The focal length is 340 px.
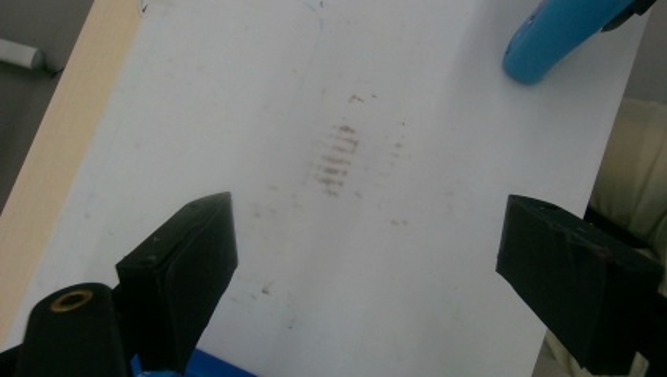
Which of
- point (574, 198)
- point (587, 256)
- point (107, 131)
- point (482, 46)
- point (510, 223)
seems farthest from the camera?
point (107, 131)

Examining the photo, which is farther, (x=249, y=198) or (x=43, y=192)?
(x=43, y=192)

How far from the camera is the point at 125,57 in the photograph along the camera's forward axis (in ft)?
1.277

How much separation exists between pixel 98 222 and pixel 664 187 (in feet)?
2.234

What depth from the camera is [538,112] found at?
13.05 inches

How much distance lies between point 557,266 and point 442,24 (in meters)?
0.339

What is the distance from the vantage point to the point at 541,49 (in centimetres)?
28.2

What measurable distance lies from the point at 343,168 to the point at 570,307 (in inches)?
11.10

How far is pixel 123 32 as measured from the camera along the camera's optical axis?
15.55 inches

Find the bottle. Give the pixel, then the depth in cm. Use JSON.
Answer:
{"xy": [554, 36], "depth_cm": 26.4}

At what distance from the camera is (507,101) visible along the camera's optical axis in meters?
0.335

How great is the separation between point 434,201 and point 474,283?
8.5 centimetres

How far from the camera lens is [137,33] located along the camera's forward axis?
0.389m

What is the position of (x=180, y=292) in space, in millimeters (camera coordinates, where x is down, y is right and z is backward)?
(21, -30, -67)

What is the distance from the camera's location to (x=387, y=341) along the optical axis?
1.066ft

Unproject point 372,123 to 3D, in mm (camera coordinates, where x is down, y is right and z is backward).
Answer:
(-67, 39, -348)

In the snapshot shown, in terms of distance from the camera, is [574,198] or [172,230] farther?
[574,198]

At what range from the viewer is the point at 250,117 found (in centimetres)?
36.3
